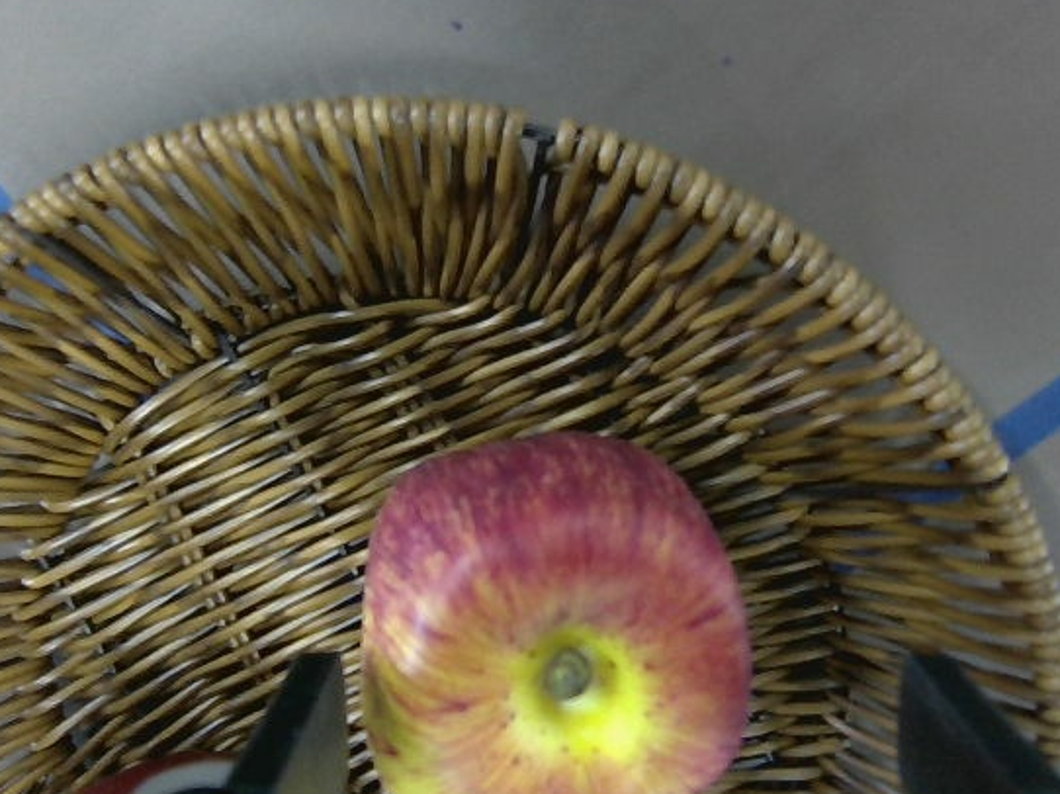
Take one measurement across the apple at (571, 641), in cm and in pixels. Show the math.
Actual size ≈ 5.8 cm
Opposite edges: (362, 641), (748, 641)
Apparent size = 748 - 362 = 386 px
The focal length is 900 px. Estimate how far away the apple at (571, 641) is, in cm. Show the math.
Depth = focal length · actual size / apparent size = 900 · 5.8 / 386 = 13.5 cm
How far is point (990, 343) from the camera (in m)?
0.188
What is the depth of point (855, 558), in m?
0.180
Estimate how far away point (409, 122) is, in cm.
15.6
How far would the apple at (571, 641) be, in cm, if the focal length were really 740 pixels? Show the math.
Depth = focal length · actual size / apparent size = 740 · 5.8 / 386 = 11.1 cm
